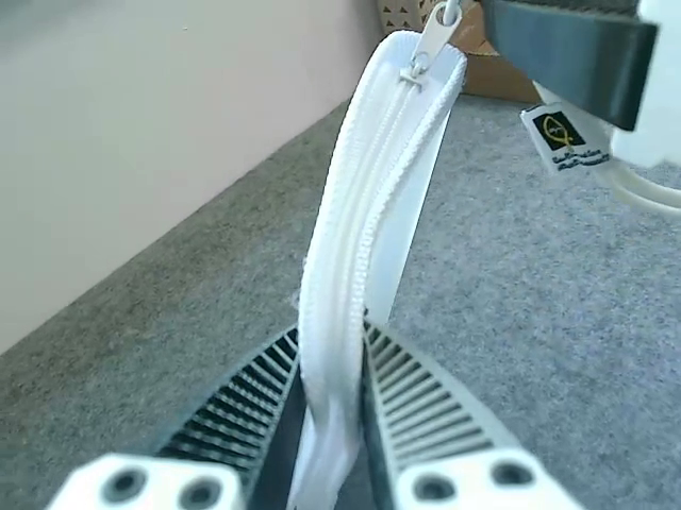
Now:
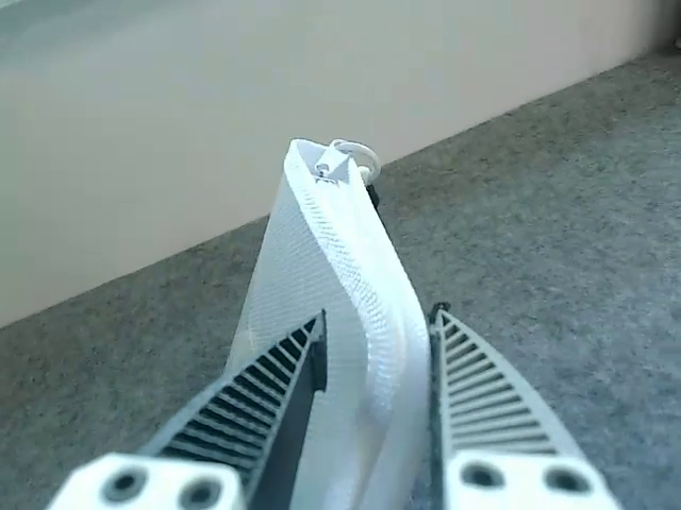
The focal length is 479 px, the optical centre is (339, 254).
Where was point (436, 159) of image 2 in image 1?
[211, 218]
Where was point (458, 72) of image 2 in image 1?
[207, 132]
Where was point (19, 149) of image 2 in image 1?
out of view
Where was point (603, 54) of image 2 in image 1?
[336, 89]
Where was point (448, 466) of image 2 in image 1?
on the gripper
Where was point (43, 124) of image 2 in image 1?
out of view
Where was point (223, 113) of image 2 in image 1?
out of view
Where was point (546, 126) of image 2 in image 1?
[302, 164]
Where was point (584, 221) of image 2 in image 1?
hidden
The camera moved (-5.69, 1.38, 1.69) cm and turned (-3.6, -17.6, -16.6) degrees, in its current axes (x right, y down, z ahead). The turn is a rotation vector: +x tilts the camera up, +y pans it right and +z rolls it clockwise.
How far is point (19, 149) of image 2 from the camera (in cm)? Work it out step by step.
Match in image 1: out of view, so can't triangulate
Depth by eye ≈ 38.9 cm
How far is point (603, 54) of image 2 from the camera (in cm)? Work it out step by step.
Match in image 1: (336, 89)
Lens distortion: small
With the camera's turn undone = (336, 89) rotated by (3.6, 17.6, 16.6) degrees = (545, 72)
Shift in x = 545 − 603 = -58 px
Pixels from centre = 545 − 339 = 206 px
Depth = (focal length × move right − pixels from centre × move ahead) / shift = (479 × (-5.69) − 206 × 1.69) / (-58) = (-2725.51 − 348.14) / (-58) = -3073.65 / (-58) = 53.0 cm
